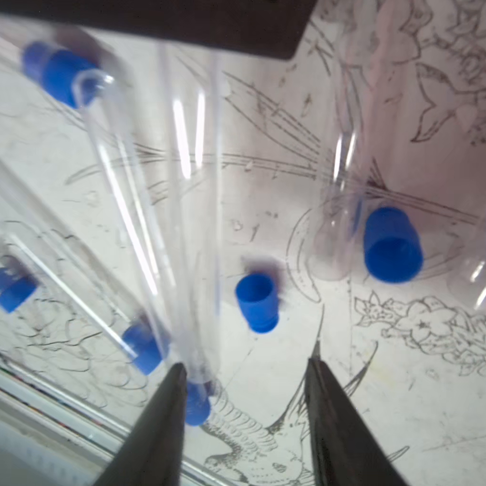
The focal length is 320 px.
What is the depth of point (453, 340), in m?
0.118
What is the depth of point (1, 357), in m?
0.222
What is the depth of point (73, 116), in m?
0.122
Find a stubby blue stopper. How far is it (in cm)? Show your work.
Position in the image: (257, 291)
Endpoints: (240, 308), (277, 297)
Size in the image = √((277 - 240)² + (308 - 297)²) = 39 px
Physical size ≈ 1.4 cm
Distance from the camera = focal length × physical size / size in the image = 320 × 1.4 / 39 = 11.5 cm
